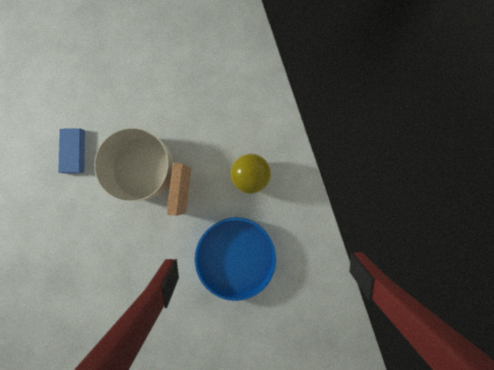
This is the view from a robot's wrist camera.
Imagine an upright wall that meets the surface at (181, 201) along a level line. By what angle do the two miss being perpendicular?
Approximately 88 degrees.

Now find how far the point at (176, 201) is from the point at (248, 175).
Approximately 10 cm.

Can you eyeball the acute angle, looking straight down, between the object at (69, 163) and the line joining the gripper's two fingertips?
Approximately 89 degrees.

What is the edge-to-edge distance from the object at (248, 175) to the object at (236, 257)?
Approximately 4 cm.

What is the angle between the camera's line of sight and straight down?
Approximately 3 degrees.

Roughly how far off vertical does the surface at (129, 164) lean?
Approximately 90 degrees.

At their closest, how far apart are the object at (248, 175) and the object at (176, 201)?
Approximately 6 cm.

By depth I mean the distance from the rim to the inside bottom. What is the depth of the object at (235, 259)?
Approximately 2 cm.

